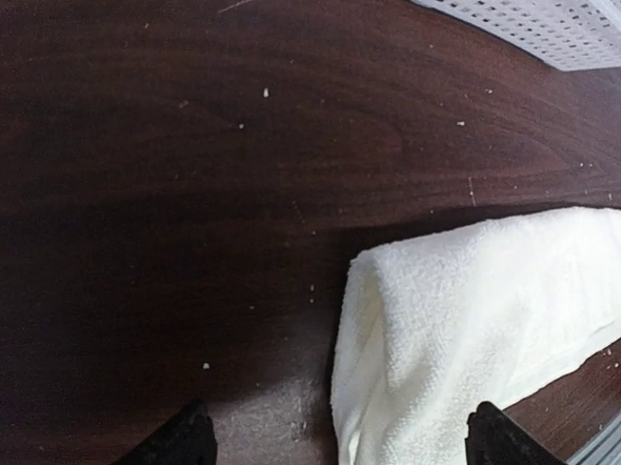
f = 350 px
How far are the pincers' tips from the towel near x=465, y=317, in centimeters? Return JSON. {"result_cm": 8.6}
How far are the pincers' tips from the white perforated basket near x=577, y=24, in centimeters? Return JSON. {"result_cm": 26.5}
